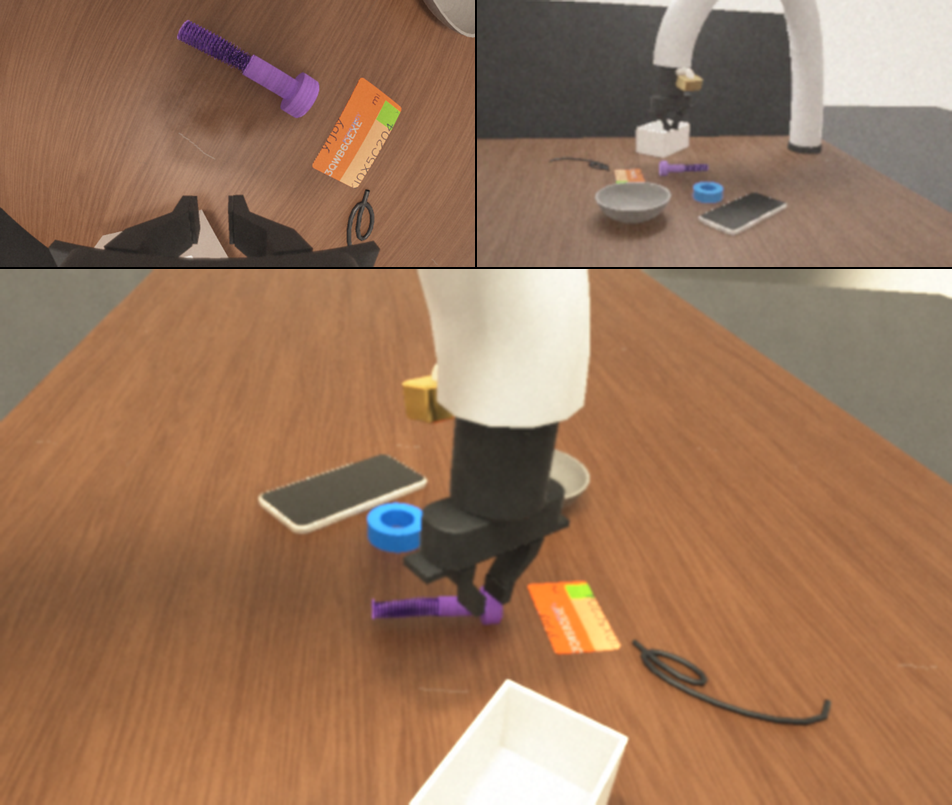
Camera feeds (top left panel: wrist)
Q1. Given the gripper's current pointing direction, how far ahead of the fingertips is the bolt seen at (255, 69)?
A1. 0.055 meters more.

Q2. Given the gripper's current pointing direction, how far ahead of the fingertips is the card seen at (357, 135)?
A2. 0.076 meters more.

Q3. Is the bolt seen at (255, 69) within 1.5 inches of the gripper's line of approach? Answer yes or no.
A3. No

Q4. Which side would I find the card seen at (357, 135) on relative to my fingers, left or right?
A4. Hmm, right.

